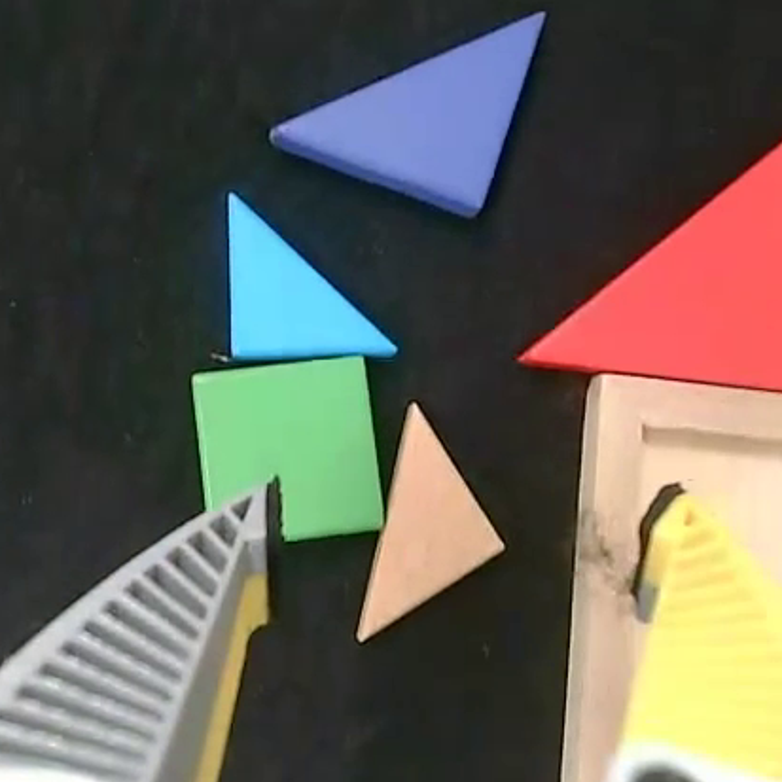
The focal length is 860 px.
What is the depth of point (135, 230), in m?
0.183
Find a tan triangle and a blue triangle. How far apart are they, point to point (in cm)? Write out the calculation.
Tan triangle: at (428, 538), depth: about 17.2 cm
Blue triangle: at (288, 298), depth: about 17.6 cm
Difference in the image plane: about 5.6 cm
Depth difference = 17.6 - 17.2 = 0.4 cm
Distance = sqrt(difference in the image plane^2 + depth difference^2) = sqrt(5.6^2 + 0.4^2) = 5.6 cm
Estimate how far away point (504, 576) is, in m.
0.181
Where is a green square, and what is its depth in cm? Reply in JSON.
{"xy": [290, 444], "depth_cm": 17.1}
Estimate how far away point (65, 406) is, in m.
0.177
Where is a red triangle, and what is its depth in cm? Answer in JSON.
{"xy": [739, 267], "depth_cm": 18.8}
